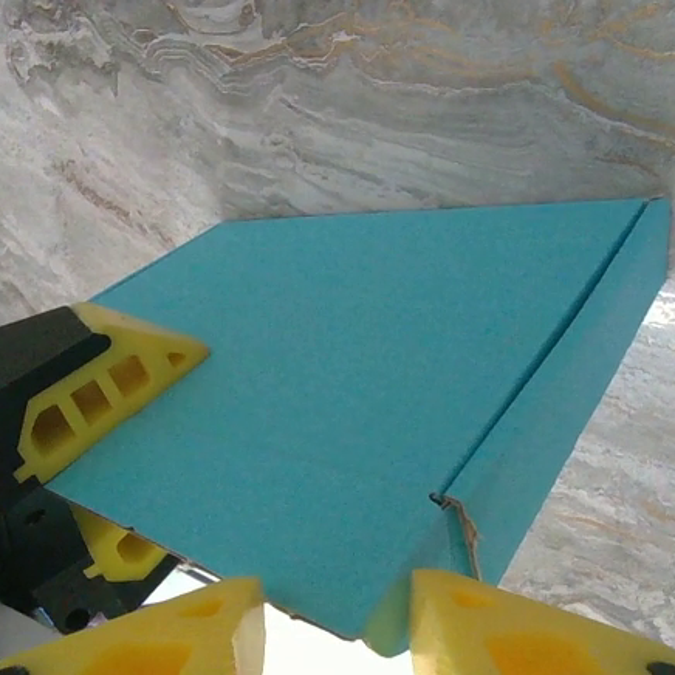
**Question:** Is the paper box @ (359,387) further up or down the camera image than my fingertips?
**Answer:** Up

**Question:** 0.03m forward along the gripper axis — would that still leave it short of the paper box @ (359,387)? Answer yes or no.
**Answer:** Yes

